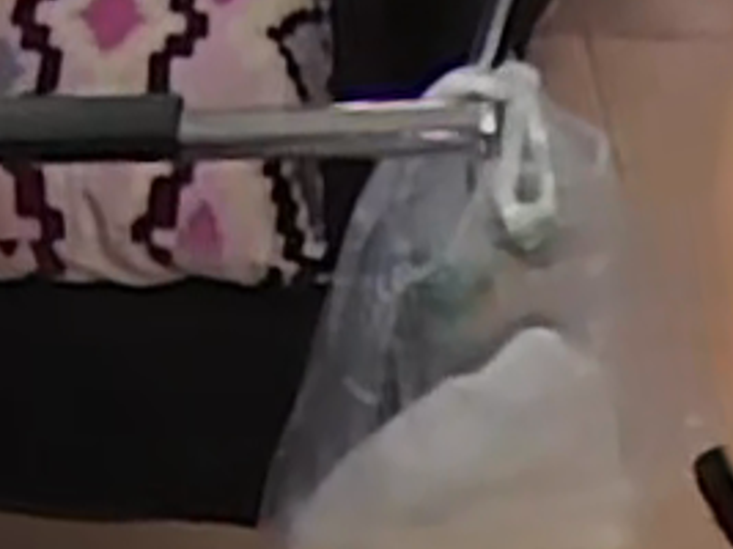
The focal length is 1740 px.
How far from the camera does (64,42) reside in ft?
2.651

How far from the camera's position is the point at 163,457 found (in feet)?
2.793

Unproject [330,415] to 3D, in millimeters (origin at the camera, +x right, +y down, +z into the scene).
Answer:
(-16, 65, 800)

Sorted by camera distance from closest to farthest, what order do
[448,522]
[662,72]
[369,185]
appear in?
1. [369,185]
2. [448,522]
3. [662,72]

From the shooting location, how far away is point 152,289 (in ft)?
2.595

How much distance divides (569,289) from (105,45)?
24.2 cm

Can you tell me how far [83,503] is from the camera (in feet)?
2.858

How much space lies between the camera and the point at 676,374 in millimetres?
784

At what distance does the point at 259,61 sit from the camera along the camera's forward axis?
81.2 cm

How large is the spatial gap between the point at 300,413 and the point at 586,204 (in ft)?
0.593

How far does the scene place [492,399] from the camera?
0.757 metres

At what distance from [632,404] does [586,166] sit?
138 mm

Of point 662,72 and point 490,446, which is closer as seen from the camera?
point 490,446

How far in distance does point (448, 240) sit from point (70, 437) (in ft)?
0.753

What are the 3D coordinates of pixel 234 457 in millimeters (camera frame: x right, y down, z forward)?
(-64, 90, 850)

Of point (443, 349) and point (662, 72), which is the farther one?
point (662, 72)

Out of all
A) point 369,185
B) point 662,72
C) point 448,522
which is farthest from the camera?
point 662,72

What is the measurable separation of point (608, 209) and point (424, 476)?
160 mm

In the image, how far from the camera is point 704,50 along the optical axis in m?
1.633

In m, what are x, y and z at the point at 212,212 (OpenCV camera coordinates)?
(-0.068, -0.028, 0.771)

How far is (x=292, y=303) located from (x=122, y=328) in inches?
3.20

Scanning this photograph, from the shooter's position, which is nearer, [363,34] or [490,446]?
[490,446]

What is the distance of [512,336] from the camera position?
0.770 meters
